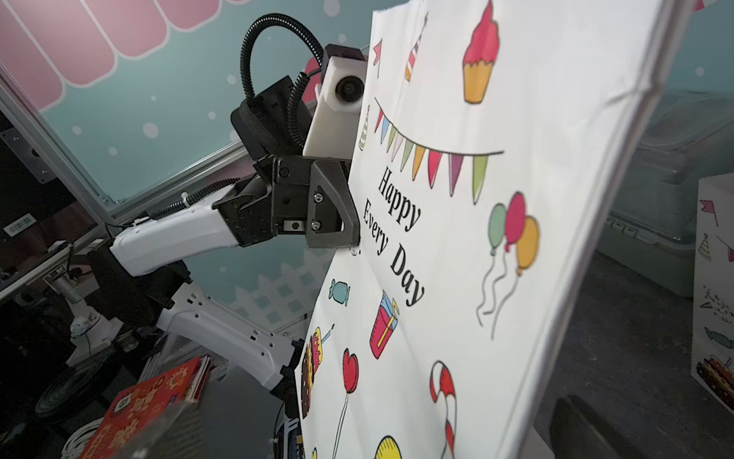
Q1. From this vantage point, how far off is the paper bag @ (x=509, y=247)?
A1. roughly 0.09 meters

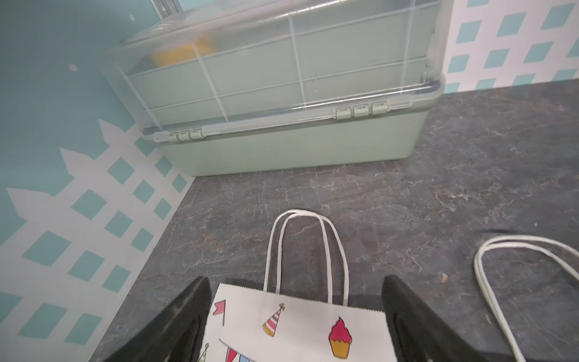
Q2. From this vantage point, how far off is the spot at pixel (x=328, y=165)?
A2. roughly 0.32 meters

